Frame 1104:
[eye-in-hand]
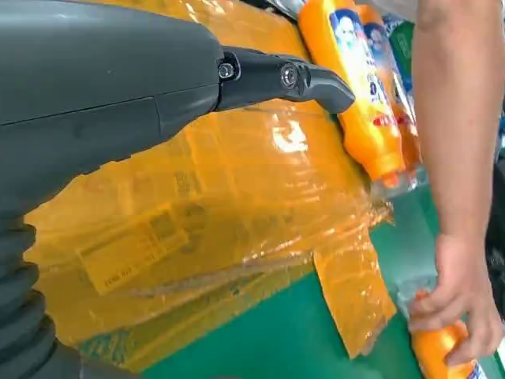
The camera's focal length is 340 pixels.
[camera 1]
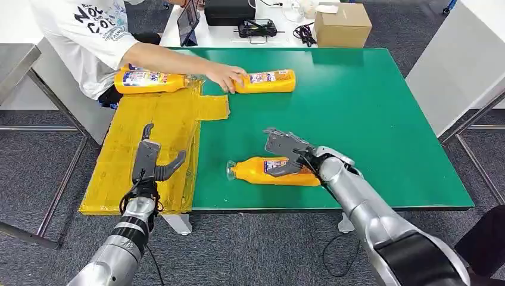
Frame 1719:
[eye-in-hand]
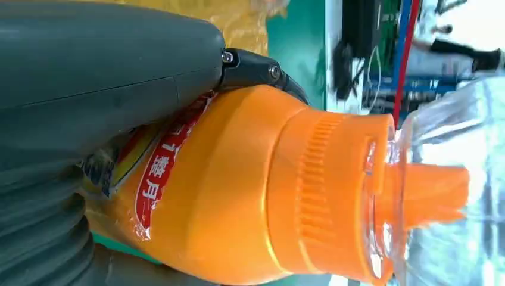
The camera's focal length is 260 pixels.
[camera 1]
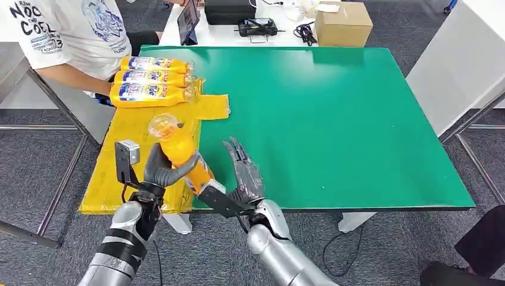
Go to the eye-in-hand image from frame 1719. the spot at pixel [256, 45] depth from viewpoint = 17.8 inches
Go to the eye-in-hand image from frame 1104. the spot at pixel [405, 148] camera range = 17.9 inches
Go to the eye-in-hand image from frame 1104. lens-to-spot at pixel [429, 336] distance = 15.3 inches
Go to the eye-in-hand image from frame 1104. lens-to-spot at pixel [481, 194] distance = 13.9 inches
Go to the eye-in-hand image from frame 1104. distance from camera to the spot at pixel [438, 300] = 14.6 inches
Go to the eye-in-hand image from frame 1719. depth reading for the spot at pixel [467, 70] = 75.1 inches
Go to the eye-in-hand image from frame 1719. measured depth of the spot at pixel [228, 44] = 15.7 inches
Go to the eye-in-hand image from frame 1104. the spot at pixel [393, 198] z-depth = 20.6 inches
